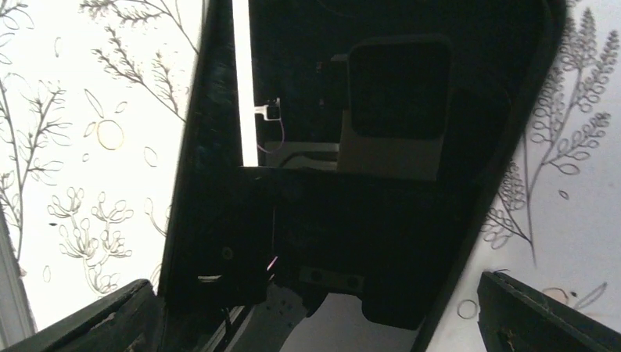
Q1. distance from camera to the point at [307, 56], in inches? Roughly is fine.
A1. It's 3 inches away.

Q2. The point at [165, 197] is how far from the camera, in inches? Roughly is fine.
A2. I'd estimate 4 inches.

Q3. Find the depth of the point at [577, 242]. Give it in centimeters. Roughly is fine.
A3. Somewhere near 9 centimeters.

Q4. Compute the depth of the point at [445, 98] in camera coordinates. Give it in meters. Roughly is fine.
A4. Roughly 0.08 meters from the viewpoint.

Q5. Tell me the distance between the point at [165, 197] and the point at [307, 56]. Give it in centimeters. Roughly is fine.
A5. Best guess: 6 centimeters.

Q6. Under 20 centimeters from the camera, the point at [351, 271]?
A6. Yes

